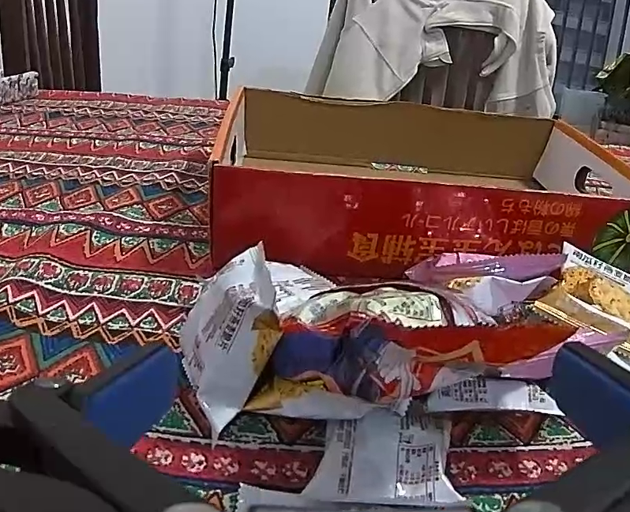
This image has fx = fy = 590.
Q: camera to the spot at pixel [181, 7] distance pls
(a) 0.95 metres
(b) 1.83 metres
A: (b) 1.83 metres
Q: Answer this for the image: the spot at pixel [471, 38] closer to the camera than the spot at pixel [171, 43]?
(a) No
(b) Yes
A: (b) Yes
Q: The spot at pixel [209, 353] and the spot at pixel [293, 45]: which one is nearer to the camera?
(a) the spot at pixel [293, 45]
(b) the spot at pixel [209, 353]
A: (b) the spot at pixel [209, 353]
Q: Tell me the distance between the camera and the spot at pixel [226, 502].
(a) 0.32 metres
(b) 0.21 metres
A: (b) 0.21 metres
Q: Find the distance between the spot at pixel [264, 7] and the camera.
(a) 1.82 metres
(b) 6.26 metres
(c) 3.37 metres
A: (a) 1.82 metres
